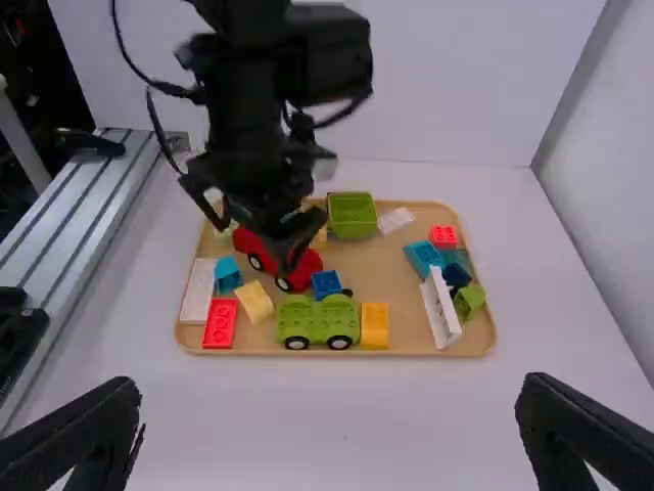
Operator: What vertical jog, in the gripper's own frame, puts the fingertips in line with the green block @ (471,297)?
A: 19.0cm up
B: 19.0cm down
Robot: B
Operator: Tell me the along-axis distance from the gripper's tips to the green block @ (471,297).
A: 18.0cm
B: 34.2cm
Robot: B
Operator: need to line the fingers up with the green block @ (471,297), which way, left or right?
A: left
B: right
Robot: B
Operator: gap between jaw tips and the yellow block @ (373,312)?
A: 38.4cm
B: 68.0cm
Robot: A
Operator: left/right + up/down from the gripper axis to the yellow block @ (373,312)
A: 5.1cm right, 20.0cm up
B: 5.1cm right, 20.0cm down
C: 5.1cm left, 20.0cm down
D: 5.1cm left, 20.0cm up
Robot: B
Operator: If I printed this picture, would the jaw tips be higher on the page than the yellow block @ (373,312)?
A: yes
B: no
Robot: B
